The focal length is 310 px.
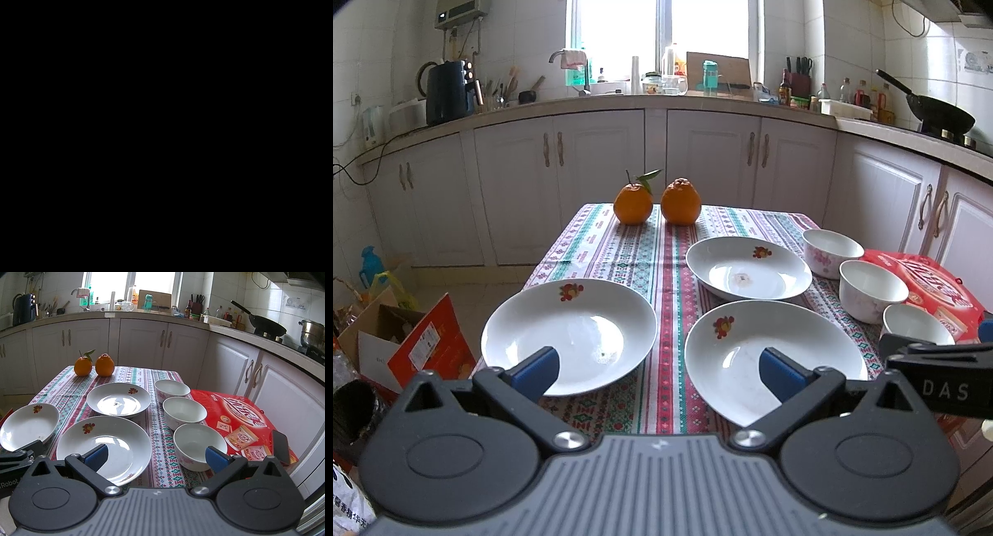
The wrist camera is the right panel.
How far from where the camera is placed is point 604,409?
24.6 centimetres

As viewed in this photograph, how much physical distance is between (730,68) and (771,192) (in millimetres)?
755

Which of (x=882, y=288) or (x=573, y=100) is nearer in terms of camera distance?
(x=882, y=288)

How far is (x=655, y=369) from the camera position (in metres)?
0.291

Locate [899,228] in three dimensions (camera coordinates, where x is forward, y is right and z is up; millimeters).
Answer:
(776, 787, 161)

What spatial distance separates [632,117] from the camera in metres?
1.075

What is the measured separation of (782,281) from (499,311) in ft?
1.247

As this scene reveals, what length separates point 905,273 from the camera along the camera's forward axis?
1.602 feet

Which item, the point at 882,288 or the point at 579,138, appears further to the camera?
the point at 579,138

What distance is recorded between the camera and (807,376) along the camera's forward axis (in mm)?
97

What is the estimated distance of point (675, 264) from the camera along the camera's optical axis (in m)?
0.472

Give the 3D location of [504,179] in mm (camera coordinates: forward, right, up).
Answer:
(1163, -675, 423)

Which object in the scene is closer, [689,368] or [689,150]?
[689,368]

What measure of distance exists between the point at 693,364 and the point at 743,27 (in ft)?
6.293

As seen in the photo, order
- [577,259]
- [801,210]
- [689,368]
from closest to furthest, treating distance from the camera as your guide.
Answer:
[689,368], [577,259], [801,210]

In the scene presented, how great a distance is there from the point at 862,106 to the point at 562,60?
151.2cm

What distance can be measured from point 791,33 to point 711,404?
195.0cm

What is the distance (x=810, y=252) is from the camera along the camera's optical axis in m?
0.439

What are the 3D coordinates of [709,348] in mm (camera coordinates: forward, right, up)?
(298, 49, -71)

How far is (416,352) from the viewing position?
1.948ft

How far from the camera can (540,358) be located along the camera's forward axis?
0.122 m

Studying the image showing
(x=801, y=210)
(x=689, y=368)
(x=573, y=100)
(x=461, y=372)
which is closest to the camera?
(x=689, y=368)

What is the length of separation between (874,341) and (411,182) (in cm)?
180.1
